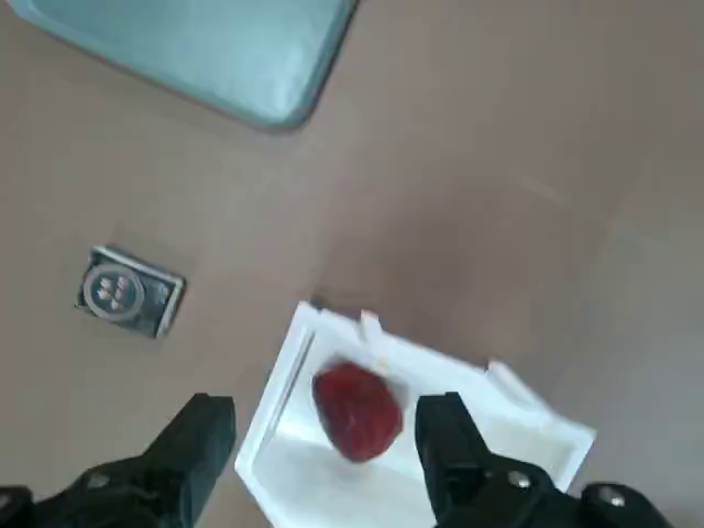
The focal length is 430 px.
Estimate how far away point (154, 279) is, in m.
0.357
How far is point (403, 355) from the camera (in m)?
0.329
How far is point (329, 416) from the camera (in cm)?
34.5
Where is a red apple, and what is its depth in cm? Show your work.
Position in the image: (359, 409)
Endpoints: (331, 367), (383, 452)
Size in the image = √((383 - 331)² + (452 - 367)²) = 100 px
Actual size ≈ 8.0 cm
Depth = focal length · actual size / size in the image = 430 · 8.0 / 100 = 34.4 cm
